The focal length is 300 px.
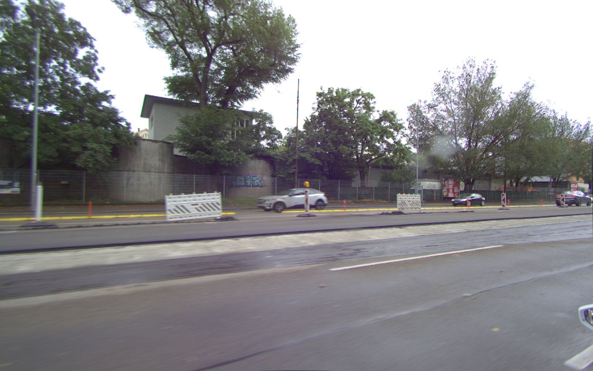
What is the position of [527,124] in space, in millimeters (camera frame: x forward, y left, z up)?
(40719, -30584, 8079)

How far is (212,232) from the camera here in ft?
28.9

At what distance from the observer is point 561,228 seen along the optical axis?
12236 millimetres

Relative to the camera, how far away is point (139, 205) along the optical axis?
21.4 metres

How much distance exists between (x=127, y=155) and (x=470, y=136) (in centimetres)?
4112

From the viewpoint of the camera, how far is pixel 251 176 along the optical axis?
2857cm

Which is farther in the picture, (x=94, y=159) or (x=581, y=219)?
(x=94, y=159)

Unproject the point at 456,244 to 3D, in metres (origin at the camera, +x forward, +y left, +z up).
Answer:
(8.34, -4.32, -1.50)

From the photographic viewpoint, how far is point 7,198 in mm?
20784

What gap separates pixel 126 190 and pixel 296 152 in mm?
15164

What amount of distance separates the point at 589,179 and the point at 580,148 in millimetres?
19511

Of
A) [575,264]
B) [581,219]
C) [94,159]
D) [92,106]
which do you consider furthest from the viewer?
[92,106]

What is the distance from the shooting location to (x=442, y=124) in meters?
45.6

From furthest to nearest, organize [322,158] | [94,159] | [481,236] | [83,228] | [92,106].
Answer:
[322,158], [92,106], [94,159], [481,236], [83,228]

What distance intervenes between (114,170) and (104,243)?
1988cm

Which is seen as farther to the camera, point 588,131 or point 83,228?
point 588,131

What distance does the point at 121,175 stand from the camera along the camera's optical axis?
2402cm

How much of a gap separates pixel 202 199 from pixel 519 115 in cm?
4306

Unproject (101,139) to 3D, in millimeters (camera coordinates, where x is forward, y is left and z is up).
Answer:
(20974, 13613, 3198)

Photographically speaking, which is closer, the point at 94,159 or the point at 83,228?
the point at 83,228

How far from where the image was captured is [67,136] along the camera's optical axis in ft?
66.4

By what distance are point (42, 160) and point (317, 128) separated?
2413 centimetres

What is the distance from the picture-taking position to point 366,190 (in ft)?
114
